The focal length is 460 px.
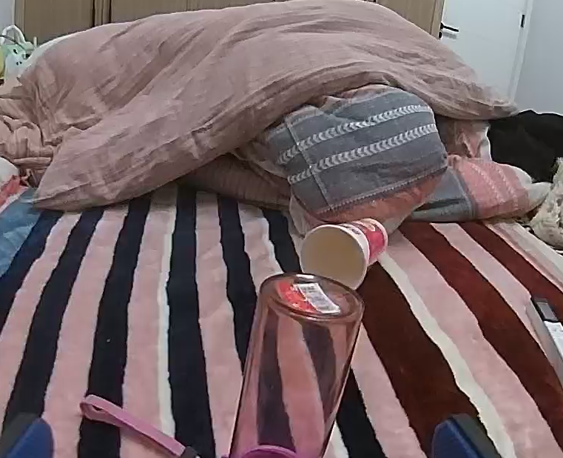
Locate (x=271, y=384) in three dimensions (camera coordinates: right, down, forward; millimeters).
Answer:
(-5, 82, 234)

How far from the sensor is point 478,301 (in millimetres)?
535

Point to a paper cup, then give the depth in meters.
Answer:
(344,249), 0.493 meters

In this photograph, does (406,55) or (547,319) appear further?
(406,55)

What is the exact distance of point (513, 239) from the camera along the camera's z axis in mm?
757

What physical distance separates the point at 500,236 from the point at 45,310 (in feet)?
2.411

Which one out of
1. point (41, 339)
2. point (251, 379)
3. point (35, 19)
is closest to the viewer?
point (251, 379)

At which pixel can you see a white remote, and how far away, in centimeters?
[557, 344], 44.8 centimeters

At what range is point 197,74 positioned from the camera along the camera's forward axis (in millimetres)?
703

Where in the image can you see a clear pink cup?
(292, 392)

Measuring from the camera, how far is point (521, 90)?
3.140 meters

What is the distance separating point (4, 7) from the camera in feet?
5.268

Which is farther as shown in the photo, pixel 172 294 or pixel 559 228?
pixel 559 228

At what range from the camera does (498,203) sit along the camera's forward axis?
2.624 ft

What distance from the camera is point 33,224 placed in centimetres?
57.2

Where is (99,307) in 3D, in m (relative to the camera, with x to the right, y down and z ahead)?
(-0.184, 0.076, 0.431)

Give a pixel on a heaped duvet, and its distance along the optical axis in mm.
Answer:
(231, 95), 671 mm

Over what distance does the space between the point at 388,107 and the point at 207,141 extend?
271 millimetres

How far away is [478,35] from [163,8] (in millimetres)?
2260

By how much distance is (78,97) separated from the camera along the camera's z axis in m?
0.758

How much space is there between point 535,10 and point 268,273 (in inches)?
138.99
